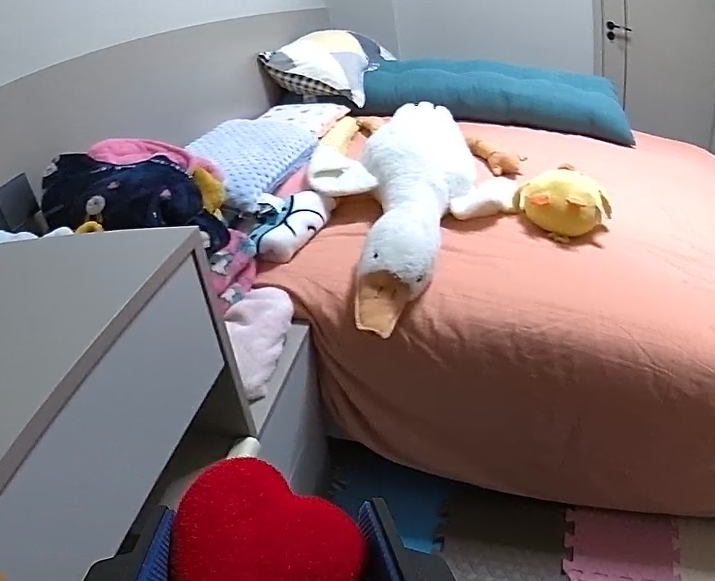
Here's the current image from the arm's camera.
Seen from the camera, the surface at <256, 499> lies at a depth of 0.101 meters.
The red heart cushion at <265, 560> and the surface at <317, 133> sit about 1.490 meters from each other.
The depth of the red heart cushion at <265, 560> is 0.090 meters.
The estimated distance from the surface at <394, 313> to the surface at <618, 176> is 1.031 meters.
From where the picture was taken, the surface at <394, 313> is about 0.803 meters away.
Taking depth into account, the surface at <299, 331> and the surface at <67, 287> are 0.476 meters apart.
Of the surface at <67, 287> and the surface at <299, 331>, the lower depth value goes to the surface at <67, 287>.
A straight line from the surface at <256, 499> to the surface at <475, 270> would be 0.845 meters long.
